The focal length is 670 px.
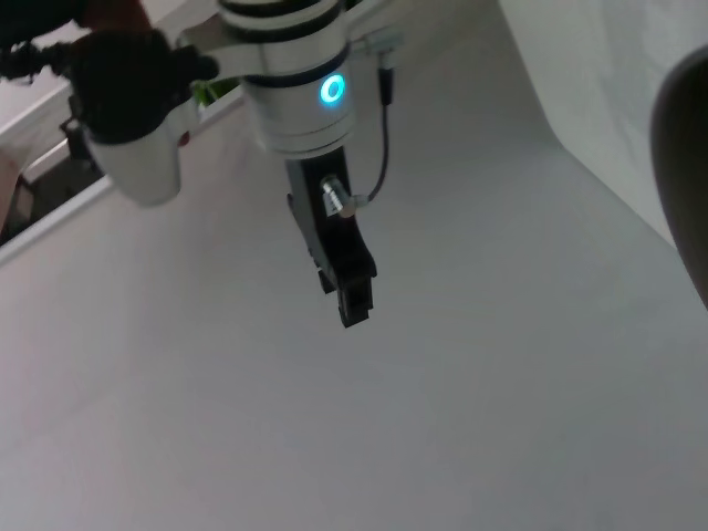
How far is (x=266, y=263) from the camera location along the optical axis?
74.5 centimetres

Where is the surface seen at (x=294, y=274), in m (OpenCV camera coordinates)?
(-0.056, 0.007, 0.722)

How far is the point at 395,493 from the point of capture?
1.820ft

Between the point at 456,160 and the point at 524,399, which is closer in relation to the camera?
the point at 524,399

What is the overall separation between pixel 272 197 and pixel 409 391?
0.307 m

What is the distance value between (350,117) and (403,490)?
0.353m

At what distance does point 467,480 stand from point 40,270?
0.626 meters

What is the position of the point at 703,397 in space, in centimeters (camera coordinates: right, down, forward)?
(26.3, 9.5, 50.2)

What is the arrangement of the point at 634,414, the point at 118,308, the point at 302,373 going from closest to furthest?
1. the point at 634,414
2. the point at 302,373
3. the point at 118,308

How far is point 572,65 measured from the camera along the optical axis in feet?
1.764

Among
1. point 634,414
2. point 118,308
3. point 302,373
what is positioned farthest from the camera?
point 118,308

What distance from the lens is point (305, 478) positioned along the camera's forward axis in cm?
59.3

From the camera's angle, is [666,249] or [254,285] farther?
[254,285]

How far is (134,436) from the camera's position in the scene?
685 millimetres

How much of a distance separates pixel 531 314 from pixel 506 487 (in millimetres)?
159

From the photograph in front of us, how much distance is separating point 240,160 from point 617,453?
558mm

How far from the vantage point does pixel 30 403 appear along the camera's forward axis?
2.505 feet

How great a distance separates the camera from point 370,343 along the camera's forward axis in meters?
0.651

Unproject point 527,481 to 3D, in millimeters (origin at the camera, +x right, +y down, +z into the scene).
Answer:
(137, 163, 517)

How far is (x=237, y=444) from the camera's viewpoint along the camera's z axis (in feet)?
2.096

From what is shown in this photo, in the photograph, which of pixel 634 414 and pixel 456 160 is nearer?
pixel 634 414

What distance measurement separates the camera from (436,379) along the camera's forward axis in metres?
0.605

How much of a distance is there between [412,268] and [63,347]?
423 mm
